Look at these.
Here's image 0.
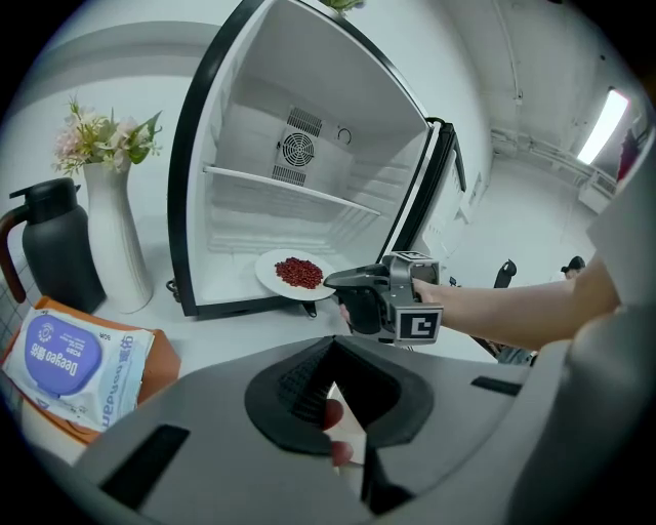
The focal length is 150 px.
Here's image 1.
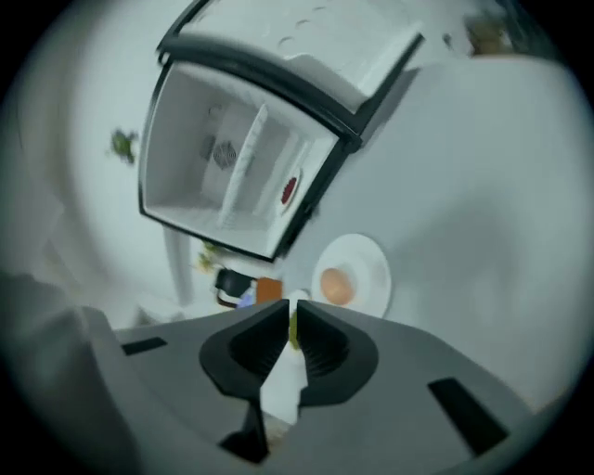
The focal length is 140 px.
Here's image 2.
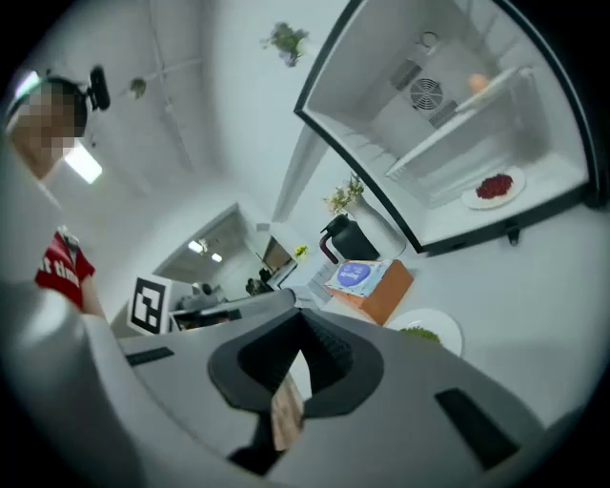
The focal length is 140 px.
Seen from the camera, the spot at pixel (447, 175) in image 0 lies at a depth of 0.282 metres.
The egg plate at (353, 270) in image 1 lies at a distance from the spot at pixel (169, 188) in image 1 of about 0.572 metres.
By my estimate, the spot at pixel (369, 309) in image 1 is 0.153 metres from the camera.
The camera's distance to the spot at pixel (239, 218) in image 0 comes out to 0.339 metres.
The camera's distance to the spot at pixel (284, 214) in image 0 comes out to 0.404 metres.
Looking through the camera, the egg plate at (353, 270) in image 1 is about 0.201 metres away.
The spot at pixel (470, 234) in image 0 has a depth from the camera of 2.330 metres.
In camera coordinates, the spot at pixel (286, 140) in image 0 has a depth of 0.298 metres.
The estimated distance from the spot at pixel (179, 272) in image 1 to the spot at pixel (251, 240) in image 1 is 1.452 metres.
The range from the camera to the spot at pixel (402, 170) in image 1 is 0.162 metres.
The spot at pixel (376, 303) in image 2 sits 0.267 metres from the camera.
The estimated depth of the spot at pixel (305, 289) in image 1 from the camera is 0.303 metres.
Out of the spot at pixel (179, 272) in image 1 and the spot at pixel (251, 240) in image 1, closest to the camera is the spot at pixel (251, 240) in image 1.
